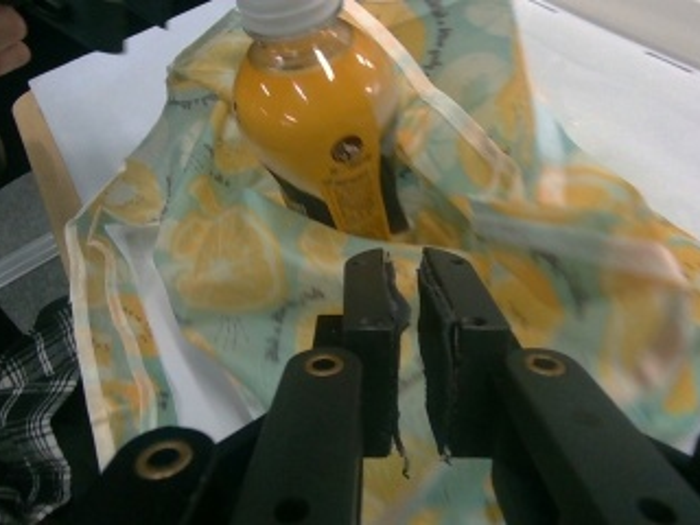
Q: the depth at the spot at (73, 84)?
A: 0.445 m or so.
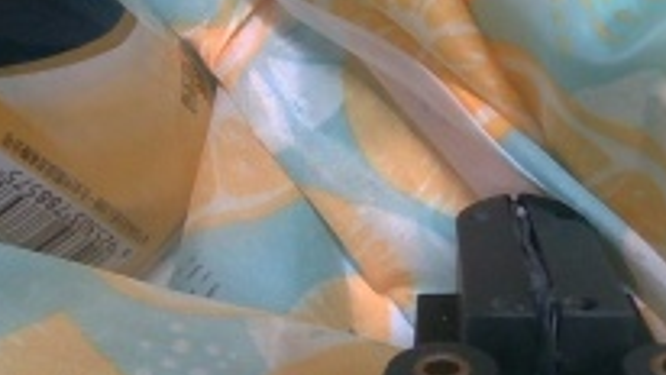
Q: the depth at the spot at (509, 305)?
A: 0.076 m or so.
